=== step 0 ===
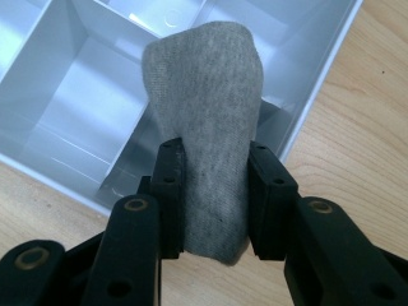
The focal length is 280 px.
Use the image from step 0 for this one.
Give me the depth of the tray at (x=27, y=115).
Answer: Approx. 154 mm.
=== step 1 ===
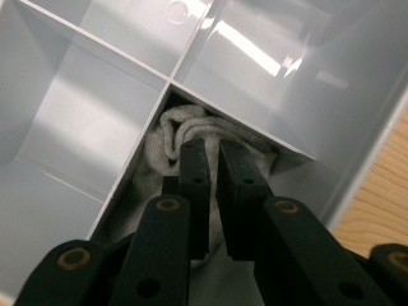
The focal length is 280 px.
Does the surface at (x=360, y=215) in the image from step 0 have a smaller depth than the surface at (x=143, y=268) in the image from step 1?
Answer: No.
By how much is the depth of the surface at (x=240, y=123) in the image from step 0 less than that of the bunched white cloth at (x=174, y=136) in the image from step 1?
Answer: 21 mm.
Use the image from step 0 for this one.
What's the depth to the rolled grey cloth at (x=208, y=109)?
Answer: Approx. 86 mm.
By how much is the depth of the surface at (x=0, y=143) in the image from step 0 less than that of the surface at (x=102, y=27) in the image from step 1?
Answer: 33 mm.
